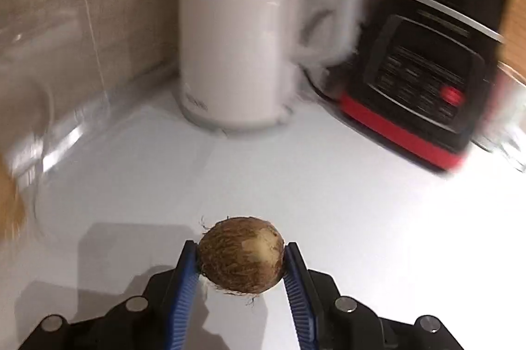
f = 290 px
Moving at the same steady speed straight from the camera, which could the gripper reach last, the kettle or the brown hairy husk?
The kettle
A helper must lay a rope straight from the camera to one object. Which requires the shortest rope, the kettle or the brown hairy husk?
The brown hairy husk
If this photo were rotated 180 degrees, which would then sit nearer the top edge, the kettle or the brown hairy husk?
The brown hairy husk
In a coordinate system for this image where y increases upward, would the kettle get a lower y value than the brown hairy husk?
No
